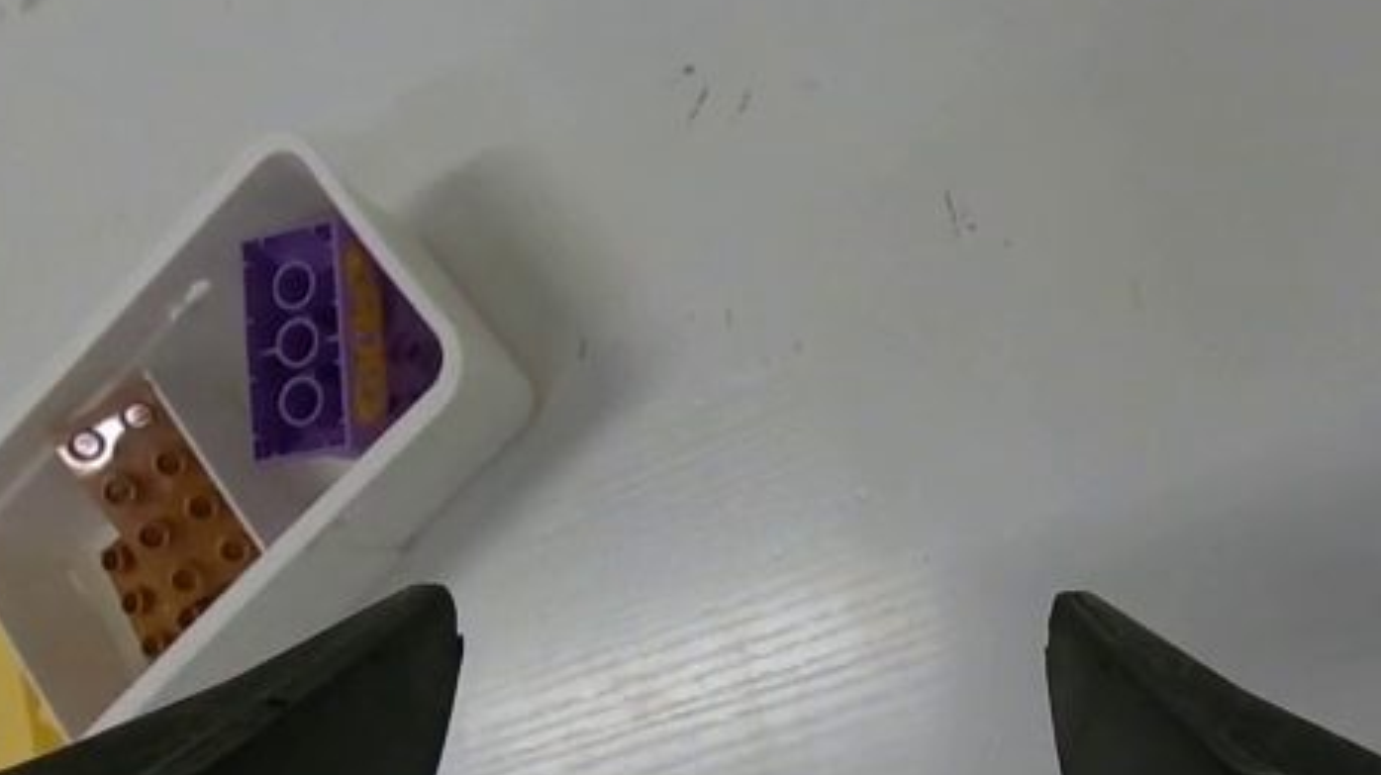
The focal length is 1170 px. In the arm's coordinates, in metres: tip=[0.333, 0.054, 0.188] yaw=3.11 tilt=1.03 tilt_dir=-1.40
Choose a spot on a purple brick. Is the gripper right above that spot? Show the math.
Purple brick: pixel (328, 313)
Spot straight below the gripper: (973, 614)
Offset right in the picture ≈ -0.163 m
Offset up in the picture ≈ 0.079 m
Picture right, in the arm's axes = (cos(yaw), sin(yaw)) = (cos(3.11), sin(3.11)) = (-1.000, 0.032)
Picture up, in the arm's axes = (-sin(yaw), cos(yaw)) = (-0.032, -1.000)
Move = offset right * picture right + offset up * picture up = -0.163 * (-1.000, 0.032) + 0.079 * (-0.032, -1.000) = (0.160, -0.084) m
Target = tip + move = (0.333, 0.054) + (0.160, -0.084) = (0.493, -0.030) m
Distance to move = sqrt(0.160^2 + (-0.084)^2) = 0.181 m
Lined up (within 0.02 m)? 0.181 >= 0.02, so no
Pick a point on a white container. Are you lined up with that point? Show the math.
White container: pixel (10, 535)
Spot straight below the gripper: (973, 614)
Offset right in the picture ≈ -0.293 m
Offset up in the picture ≈ 0.022 m
Picture right, in the arm's axes = (cos(yaw), sin(yaw)) = (cos(3.11), sin(3.11)) = (-1.000, 0.032)
Picture up, in the arm's axes = (-sin(yaw), cos(yaw)) = (-0.032, -1.000)
Move = offset right * picture right + offset up * picture up = -0.293 * (-1.000, 0.032) + 0.022 * (-0.032, -1.000) = (0.292, -0.031) m
Target = tip + move = (0.333, 0.054) + (0.292, -0.031) = (0.625, 0.023) m
Distance to move = sqrt(0.292^2 + (-0.031)^2) = 0.294 m
Lined up (within 0.02 m)? 0.294 >= 0.02, so no
